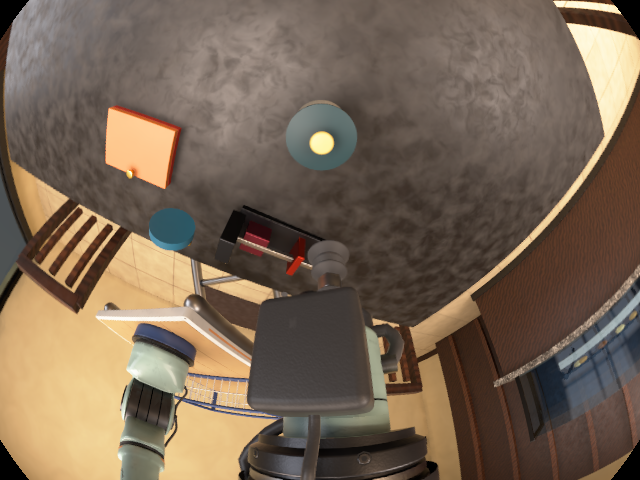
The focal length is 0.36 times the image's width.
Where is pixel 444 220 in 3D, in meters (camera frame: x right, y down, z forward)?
(0.291, -0.046, 0.475)

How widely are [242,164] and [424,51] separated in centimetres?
37.6

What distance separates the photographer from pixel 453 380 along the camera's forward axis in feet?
7.746

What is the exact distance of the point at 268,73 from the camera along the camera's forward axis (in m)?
0.281

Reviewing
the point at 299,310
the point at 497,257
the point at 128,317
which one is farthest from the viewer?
the point at 497,257

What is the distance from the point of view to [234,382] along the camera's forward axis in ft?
2.110

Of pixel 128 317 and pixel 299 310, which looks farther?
pixel 128 317

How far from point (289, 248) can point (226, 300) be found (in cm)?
179.4

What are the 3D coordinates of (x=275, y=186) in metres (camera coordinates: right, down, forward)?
(-0.085, -0.102, 0.419)

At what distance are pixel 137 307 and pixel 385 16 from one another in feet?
9.271

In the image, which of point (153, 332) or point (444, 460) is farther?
point (444, 460)

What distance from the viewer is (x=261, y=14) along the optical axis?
0.212 meters

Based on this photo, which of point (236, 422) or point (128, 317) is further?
point (236, 422)

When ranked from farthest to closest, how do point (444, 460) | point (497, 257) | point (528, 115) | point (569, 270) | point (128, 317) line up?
point (444, 460), point (569, 270), point (497, 257), point (128, 317), point (528, 115)

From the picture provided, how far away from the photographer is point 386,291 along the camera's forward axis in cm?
65.0

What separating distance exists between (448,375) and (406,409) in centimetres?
82.4

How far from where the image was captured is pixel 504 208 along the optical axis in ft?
1.468

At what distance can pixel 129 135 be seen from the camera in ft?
0.964

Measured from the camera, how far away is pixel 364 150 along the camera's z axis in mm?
373

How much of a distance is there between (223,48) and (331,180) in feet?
1.007

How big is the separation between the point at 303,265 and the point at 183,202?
0.986 ft

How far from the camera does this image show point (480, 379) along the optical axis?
2.017m

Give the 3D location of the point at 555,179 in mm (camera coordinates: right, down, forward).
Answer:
(659, -169, 373)
